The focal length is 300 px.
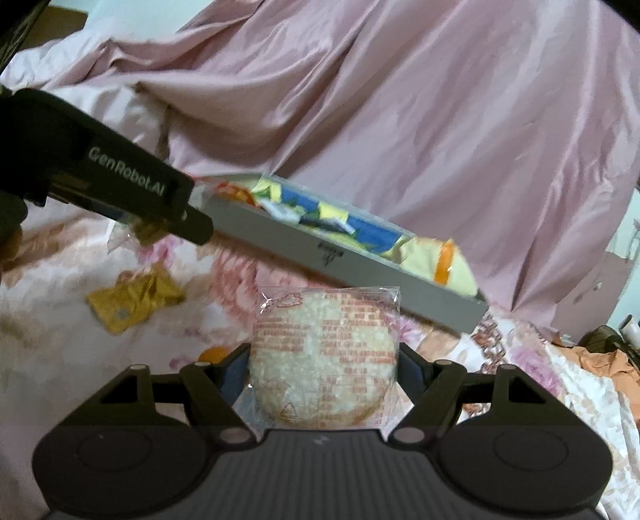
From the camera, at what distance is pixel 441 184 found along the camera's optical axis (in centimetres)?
50.8

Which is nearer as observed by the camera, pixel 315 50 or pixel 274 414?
pixel 274 414

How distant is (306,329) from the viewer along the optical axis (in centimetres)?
11.7

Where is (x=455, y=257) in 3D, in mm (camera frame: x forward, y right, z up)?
(262, 127, 19)

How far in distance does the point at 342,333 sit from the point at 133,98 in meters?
0.40

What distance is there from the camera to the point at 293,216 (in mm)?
341

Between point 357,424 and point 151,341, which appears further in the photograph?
point 151,341

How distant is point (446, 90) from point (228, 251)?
51.4 centimetres

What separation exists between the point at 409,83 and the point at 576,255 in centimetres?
52.5

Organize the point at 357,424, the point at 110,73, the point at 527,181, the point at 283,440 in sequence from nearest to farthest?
the point at 283,440 → the point at 357,424 → the point at 110,73 → the point at 527,181

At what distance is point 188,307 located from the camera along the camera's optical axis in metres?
0.27

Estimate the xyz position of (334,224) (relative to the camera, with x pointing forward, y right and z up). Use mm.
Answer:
(450, 18, 82)

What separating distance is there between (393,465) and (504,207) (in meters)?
0.63

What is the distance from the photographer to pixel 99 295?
22.2 centimetres

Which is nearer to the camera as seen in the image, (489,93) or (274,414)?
(274,414)

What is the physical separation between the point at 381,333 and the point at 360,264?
14.6 centimetres

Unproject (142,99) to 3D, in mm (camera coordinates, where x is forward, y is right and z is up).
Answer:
(291, -244, 240)

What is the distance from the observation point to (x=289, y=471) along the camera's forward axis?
0.148 ft

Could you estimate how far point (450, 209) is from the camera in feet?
1.75

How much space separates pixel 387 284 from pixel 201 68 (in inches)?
20.33

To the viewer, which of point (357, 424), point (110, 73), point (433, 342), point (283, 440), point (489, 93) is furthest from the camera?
point (489, 93)

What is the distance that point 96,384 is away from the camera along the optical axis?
155 mm

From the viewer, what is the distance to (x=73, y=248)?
26.3 centimetres
